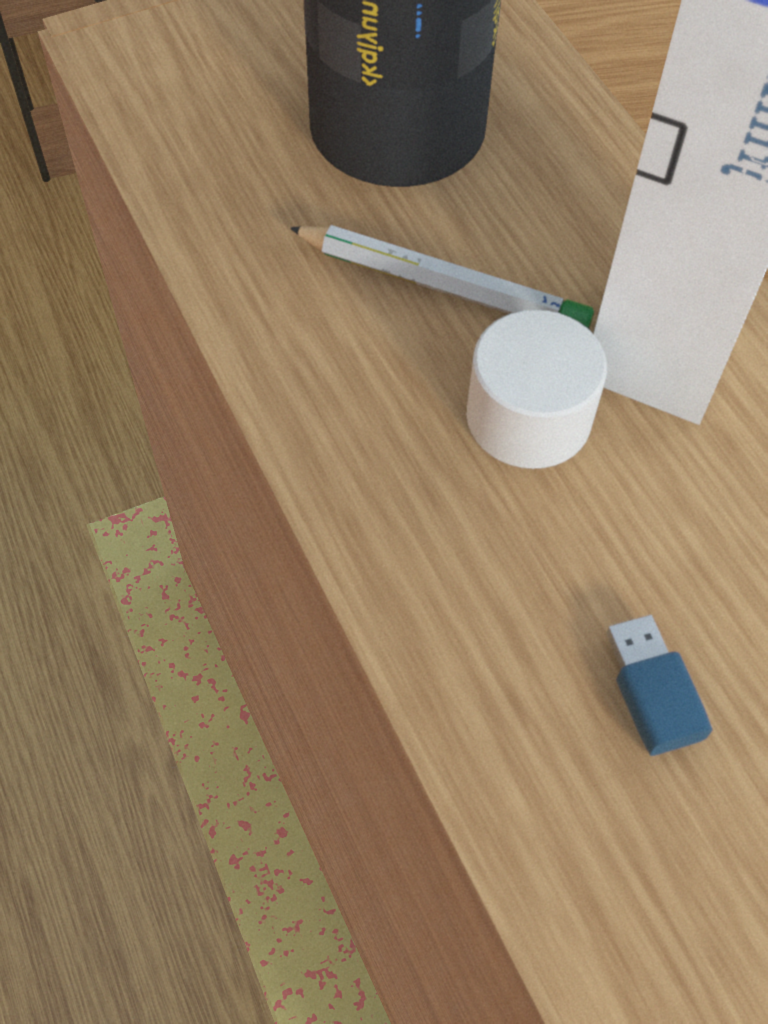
From this vantage point, how far off is the pencil seen at <438, 274>? 0.370 m
Report the depth value at point <469, 292>. 0.369 m
The cylinder seen at <535, 388> is less than 0.2 m from camera, true? Nope
How far is point <711, 373> from where the picture was taken? 0.333 m
Work out how far point <332, 51> is from the camera's viewpoint. 0.363 m
